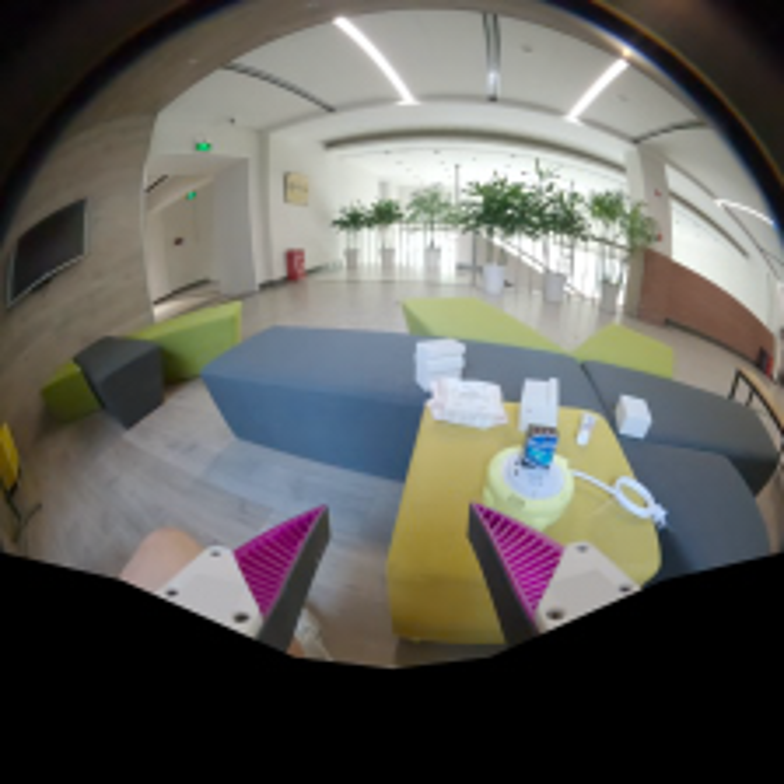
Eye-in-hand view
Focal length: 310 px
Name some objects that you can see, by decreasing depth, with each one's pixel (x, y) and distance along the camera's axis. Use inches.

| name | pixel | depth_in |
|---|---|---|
| potted green plant | [351, 222] | 222.5 |
| potted green plant | [383, 215] | 215.7 |
| potted green plant | [428, 208] | 208.0 |
| red fire extinguisher box | [295, 257] | 189.8 |
| potted green plant | [488, 208] | 129.2 |
| potted green plant | [568, 222] | 121.3 |
| potted green plant | [607, 208] | 109.6 |
| green bench | [190, 341] | 61.3 |
| green bench | [425, 316] | 54.0 |
| white tissue pack | [474, 404] | 21.9 |
| white box | [631, 418] | 21.9 |
| white box | [537, 404] | 19.8 |
| yellow ottoman | [435, 582] | 12.4 |

